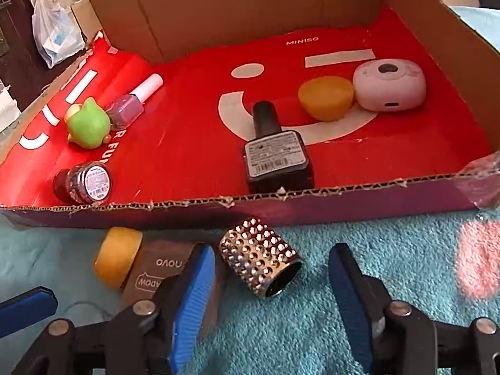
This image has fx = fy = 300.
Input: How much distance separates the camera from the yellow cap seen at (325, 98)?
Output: The z-distance from the camera to the yellow cap seen at (325, 98) is 7.4 in.
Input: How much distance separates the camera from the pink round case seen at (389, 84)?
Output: The z-distance from the camera to the pink round case seen at (389, 84) is 6.9 in.
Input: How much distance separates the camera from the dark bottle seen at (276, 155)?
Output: The z-distance from the camera to the dark bottle seen at (276, 155) is 6.1 in.
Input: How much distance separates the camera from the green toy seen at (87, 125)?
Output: The z-distance from the camera to the green toy seen at (87, 125) is 9.2 in.
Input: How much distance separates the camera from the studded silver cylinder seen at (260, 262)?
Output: The z-distance from the camera to the studded silver cylinder seen at (260, 262) is 4.6 in.
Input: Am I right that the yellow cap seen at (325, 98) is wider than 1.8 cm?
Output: Yes.
